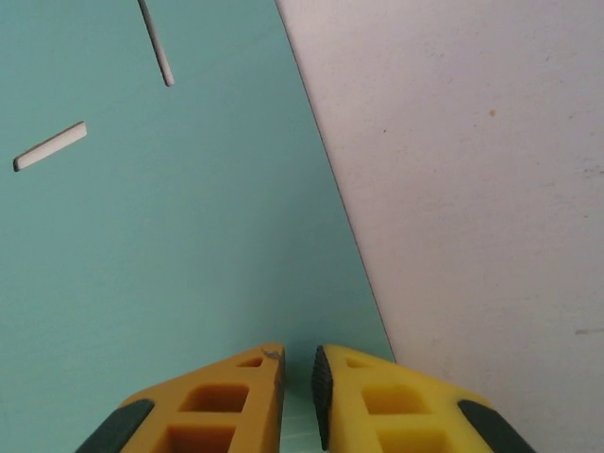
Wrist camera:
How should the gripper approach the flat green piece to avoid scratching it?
Slowly, with light contact.
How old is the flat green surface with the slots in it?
The photo can't show how old it is.
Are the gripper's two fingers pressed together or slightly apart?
They are slightly apart, with a narrow gap between their tips.
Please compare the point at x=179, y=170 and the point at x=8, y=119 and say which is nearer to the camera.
The point at x=179, y=170 is closer to the camera.
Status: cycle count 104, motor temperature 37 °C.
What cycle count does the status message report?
104 cycles
